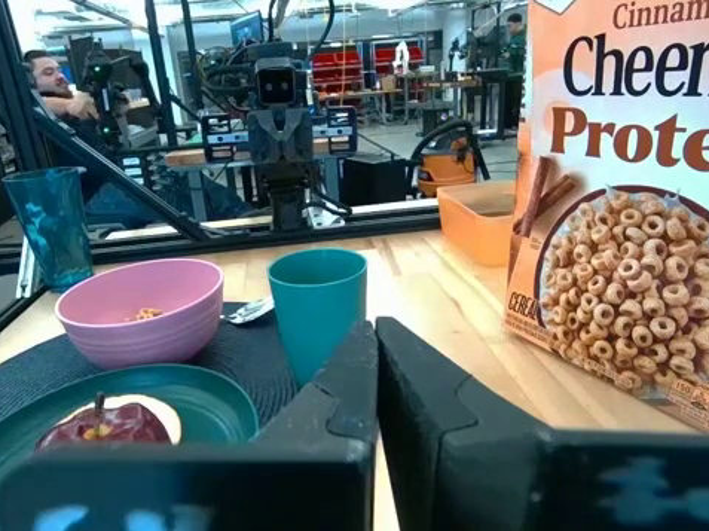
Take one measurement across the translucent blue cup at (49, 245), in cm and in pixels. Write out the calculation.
Actual span ≈ 16.3 cm
Opposite edges: (43, 170), (53, 289)
Span in the image = √((53 − 43)² + (289 − 170)²) = 119 px
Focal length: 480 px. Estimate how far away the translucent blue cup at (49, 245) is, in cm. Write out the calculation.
Distance from the camera = focal length × actual span ÷ span in the image = 480 × 16.3 ÷ 119 = 65.7 cm
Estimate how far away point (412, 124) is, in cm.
548.8
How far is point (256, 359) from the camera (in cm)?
44.6
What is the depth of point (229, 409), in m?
0.358
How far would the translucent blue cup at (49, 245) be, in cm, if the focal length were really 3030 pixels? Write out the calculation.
Distance from the camera = focal length × actual span ÷ span in the image = 3030 × 16.3 ÷ 119 = 415.0 cm
